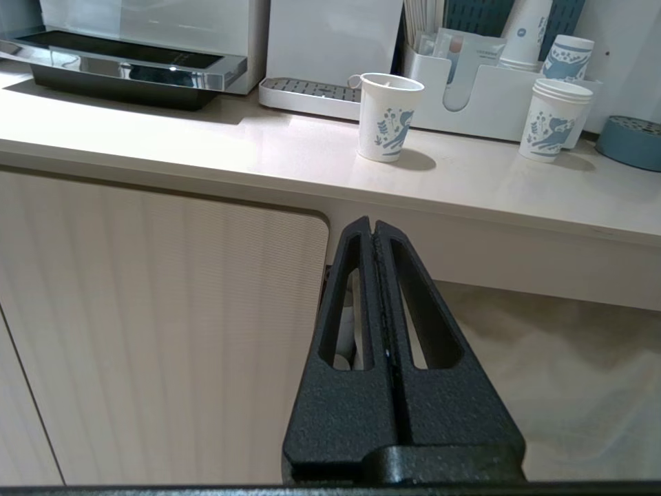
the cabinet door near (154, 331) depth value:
59 centimetres.
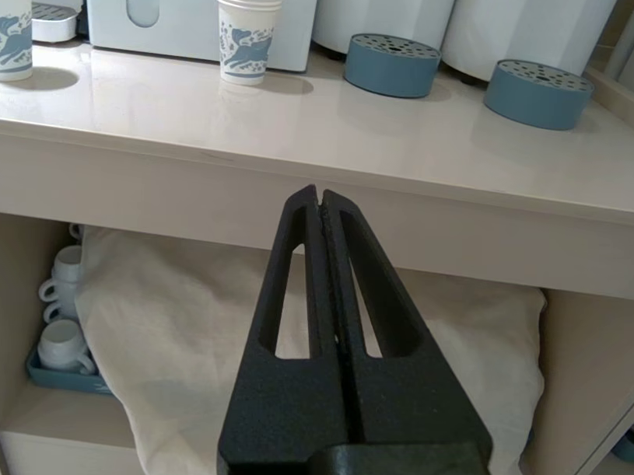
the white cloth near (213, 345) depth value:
74 centimetres.
